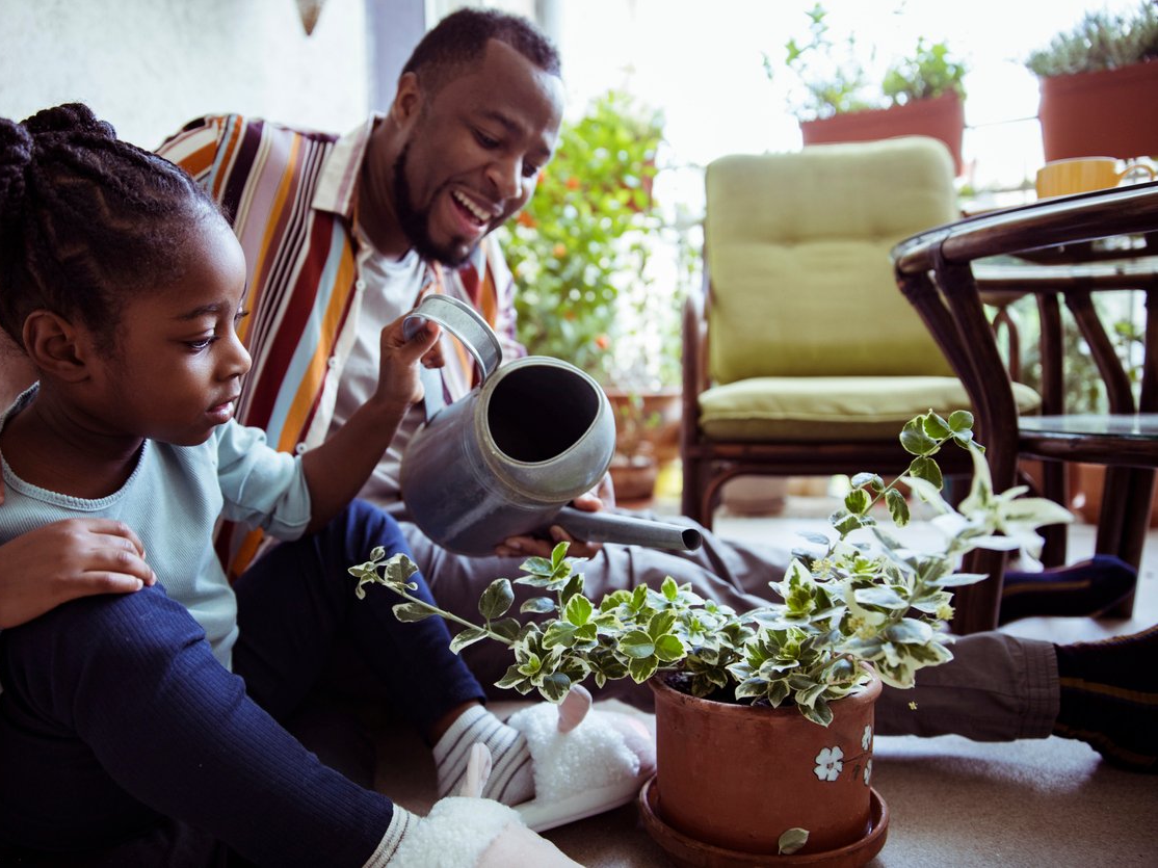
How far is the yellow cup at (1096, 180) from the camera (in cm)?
148.9
